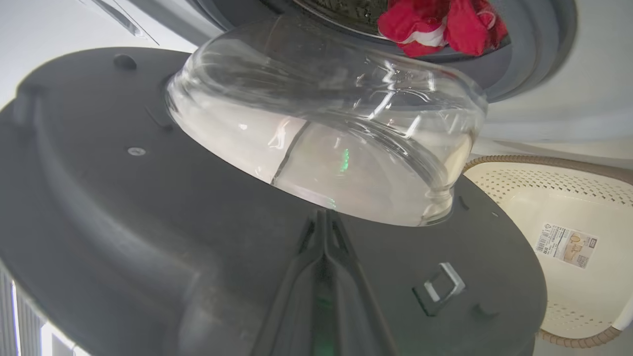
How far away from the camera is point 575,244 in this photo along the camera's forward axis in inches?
16.71

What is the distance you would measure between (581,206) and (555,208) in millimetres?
48

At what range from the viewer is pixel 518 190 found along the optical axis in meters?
0.412

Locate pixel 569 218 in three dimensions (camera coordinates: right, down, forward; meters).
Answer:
(0.457, 0.036, 0.418)

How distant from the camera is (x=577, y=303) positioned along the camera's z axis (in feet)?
1.218

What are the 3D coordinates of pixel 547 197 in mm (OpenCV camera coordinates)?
(402, -2, 406)

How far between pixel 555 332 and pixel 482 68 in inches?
14.03

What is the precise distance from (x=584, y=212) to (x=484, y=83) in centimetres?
34.6

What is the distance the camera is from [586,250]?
0.409 metres

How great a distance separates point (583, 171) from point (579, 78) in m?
0.227

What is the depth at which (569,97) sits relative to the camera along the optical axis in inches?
9.48

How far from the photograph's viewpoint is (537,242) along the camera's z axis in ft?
1.405

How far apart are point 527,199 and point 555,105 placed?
8.20 inches

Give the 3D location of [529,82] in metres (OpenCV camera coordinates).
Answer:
(0.228, -0.124, 0.248)

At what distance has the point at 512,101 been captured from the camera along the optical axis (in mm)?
294

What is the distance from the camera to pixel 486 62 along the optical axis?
0.284 m

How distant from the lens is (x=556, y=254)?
43.5 cm
